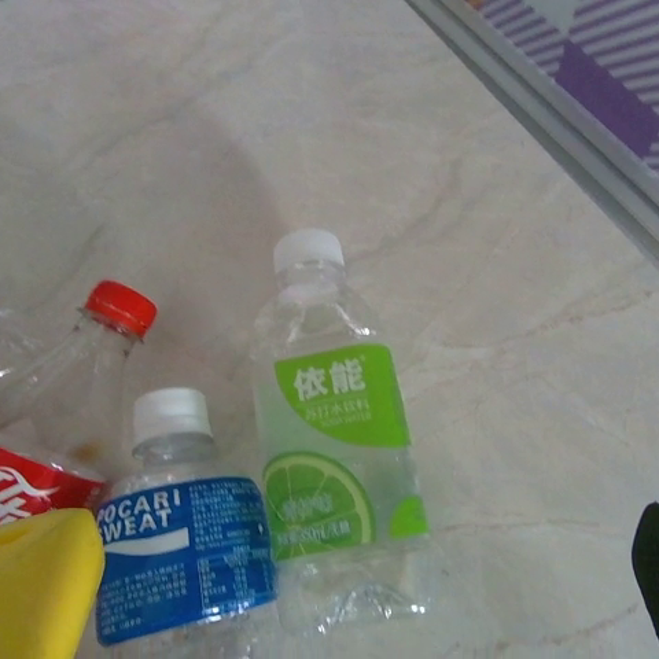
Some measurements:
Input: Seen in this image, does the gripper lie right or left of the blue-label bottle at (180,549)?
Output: right
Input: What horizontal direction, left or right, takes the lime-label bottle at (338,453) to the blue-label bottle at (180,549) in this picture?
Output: left
